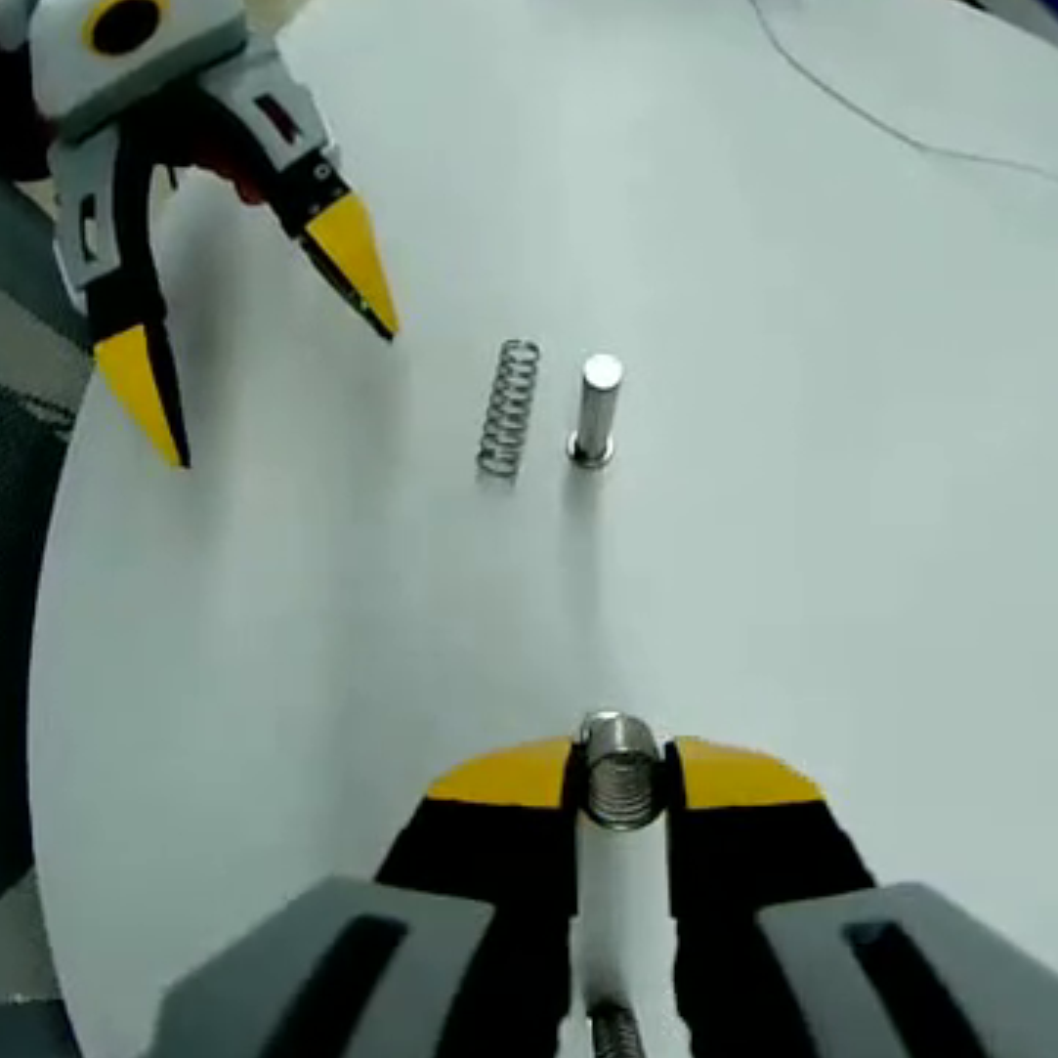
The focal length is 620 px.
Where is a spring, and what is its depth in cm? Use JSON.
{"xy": [514, 379], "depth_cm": 22.9}
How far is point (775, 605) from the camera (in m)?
0.216
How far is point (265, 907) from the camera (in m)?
0.146
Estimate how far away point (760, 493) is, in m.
0.233
